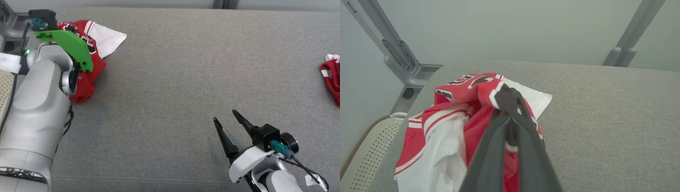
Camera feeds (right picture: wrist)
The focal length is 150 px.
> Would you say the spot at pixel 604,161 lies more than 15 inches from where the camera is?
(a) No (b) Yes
a
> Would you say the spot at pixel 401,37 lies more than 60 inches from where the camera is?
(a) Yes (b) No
b
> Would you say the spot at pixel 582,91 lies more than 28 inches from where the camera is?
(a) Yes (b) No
b
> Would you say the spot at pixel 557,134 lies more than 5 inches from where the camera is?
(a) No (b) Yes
b
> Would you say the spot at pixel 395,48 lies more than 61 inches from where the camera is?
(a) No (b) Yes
a
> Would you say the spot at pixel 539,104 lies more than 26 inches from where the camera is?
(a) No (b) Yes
a
